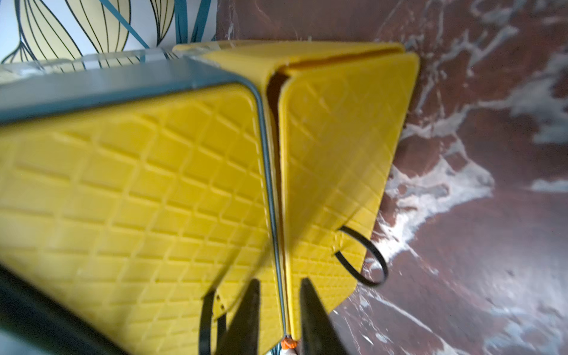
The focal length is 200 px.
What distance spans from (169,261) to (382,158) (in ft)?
0.35

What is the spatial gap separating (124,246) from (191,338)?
6.5cm

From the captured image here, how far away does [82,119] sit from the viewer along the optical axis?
0.142 ft

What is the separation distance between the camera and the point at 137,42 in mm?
295

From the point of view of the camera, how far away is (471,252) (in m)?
0.10

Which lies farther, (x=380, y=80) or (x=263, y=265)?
(x=263, y=265)

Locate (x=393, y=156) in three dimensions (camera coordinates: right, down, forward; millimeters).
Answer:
(63, -11, 117)

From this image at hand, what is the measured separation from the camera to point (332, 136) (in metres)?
0.08

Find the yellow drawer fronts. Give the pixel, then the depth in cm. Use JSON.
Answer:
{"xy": [152, 184], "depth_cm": 5.7}

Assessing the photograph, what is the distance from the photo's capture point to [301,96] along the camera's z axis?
65 millimetres

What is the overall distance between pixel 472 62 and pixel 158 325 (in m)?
0.16

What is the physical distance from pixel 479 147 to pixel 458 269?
0.06 m

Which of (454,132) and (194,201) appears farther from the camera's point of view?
(454,132)

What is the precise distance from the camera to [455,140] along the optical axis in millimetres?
90

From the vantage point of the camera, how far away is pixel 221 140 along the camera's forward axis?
0.204ft

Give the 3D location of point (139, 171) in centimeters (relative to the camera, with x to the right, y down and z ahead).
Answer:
(-4.0, -0.2, 5.4)

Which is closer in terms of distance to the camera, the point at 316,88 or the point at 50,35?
the point at 316,88

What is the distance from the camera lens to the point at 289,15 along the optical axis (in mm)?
151
